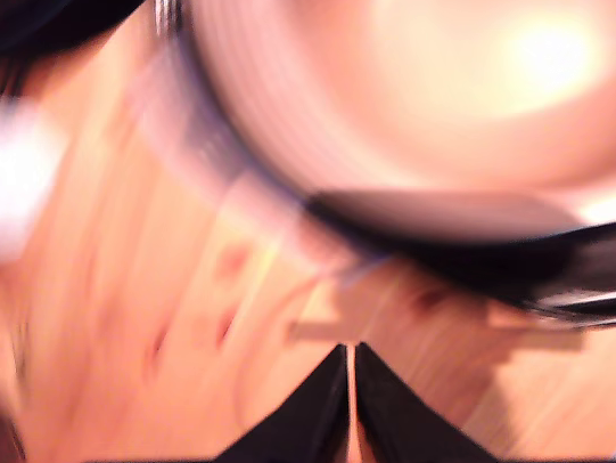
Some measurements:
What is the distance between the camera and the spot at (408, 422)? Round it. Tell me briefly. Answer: Roughly 3 inches.
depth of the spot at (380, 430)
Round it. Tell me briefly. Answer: The spot at (380, 430) sits about 3 inches away.
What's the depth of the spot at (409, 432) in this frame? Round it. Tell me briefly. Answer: Maybe 3 inches.
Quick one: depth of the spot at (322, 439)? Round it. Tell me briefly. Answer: I'd say 3 inches.
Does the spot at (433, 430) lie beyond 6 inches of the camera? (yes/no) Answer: no
